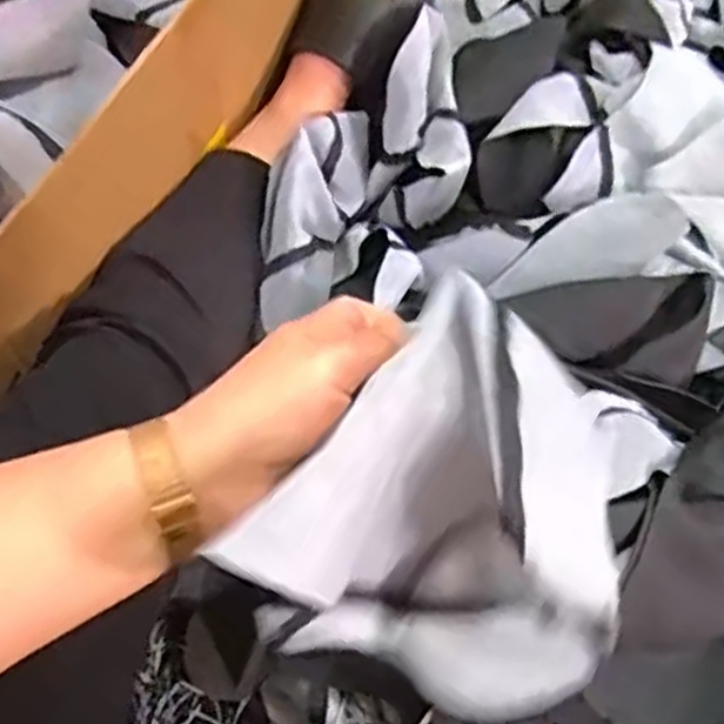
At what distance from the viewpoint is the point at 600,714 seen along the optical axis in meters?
0.606

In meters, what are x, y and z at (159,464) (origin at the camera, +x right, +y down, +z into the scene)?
(-0.079, 0.040, 0.345)

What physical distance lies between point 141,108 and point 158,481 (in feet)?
1.101

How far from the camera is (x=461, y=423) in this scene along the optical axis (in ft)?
1.309

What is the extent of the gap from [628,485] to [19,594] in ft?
1.403

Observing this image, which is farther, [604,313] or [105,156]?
[604,313]

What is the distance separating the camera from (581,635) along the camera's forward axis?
0.404m

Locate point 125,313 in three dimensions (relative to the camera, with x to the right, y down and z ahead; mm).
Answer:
(-159, -33, 590)

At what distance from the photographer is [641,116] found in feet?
2.493

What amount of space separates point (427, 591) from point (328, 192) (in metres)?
0.410

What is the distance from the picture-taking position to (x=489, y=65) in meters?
0.804

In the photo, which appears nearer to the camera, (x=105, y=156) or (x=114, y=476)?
(x=114, y=476)

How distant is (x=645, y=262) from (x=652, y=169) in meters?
0.137

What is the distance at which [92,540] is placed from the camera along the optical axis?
32.5 cm

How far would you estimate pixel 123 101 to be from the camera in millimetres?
567

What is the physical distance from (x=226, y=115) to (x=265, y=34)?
77 millimetres

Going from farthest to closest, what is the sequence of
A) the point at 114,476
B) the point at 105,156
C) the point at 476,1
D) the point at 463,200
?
the point at 476,1 > the point at 463,200 > the point at 105,156 > the point at 114,476

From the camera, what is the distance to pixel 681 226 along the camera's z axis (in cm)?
65.8

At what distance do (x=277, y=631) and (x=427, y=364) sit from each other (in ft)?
0.423

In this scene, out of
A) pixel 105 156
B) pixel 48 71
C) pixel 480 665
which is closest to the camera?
pixel 480 665

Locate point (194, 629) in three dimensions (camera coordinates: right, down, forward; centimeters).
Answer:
(-13.4, 21.4, 70.5)

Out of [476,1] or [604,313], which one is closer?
[604,313]

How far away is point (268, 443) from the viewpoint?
1.141 ft
